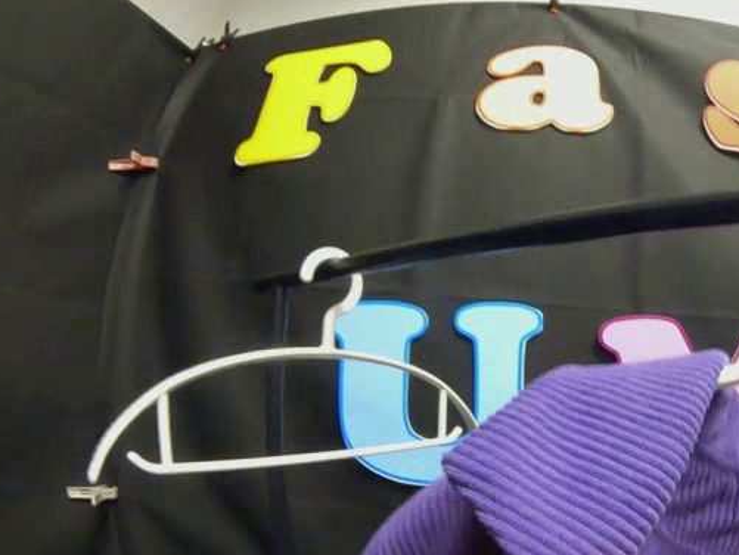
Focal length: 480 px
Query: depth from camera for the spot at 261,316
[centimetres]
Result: 82.4 centimetres.
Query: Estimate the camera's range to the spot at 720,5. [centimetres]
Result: 71.7 centimetres.
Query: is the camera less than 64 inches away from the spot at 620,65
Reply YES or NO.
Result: YES.
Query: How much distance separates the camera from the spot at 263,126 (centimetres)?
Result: 93.5 centimetres.
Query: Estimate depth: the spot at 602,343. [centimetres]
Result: 60.5 centimetres.
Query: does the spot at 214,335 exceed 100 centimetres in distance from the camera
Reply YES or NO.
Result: NO.
